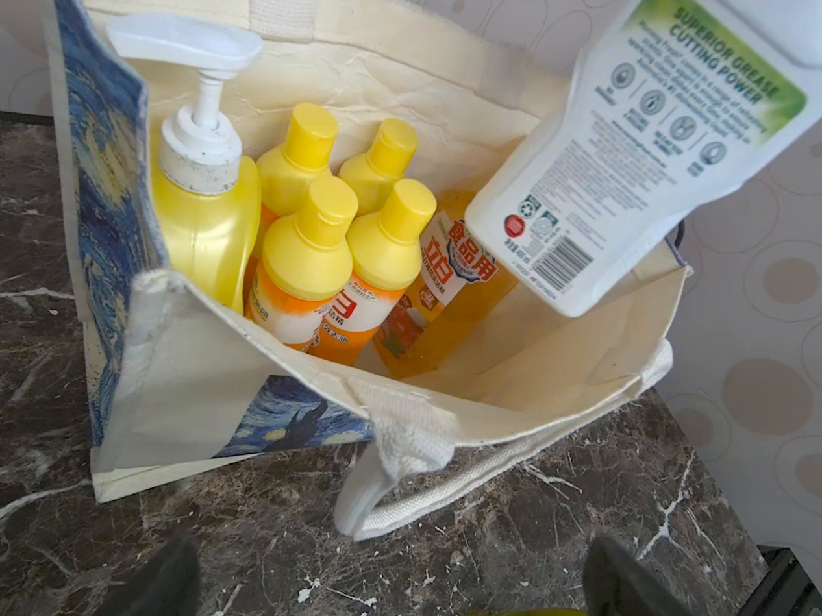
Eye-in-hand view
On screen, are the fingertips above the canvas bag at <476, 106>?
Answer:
No
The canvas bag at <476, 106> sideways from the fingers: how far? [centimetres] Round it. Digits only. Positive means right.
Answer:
+6
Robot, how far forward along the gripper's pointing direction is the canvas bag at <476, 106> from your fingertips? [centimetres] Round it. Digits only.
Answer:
28
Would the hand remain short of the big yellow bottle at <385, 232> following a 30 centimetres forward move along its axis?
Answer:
No
